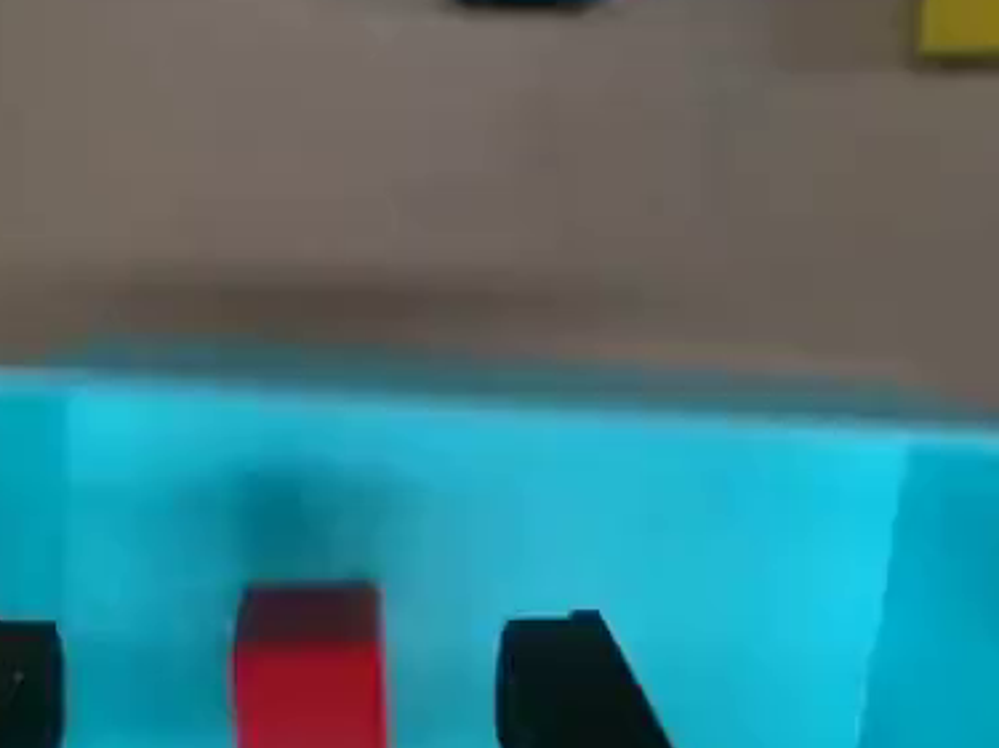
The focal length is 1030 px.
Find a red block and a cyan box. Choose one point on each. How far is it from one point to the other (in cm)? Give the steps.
Red block: pixel (305, 677), depth ≈ 31.8 cm
Cyan box: pixel (984, 512), depth ≈ 32.9 cm
Gap across the image ≈ 22.3 cm
Depth gap = 32.9 - 31.8 = 1.1 cm
Distance = √(gap across the image² + depth gap²) = √(22.3² + 1.1²) = 22.3 cm
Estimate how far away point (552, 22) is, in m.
0.341
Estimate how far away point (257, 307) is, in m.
0.354
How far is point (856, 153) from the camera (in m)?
0.351
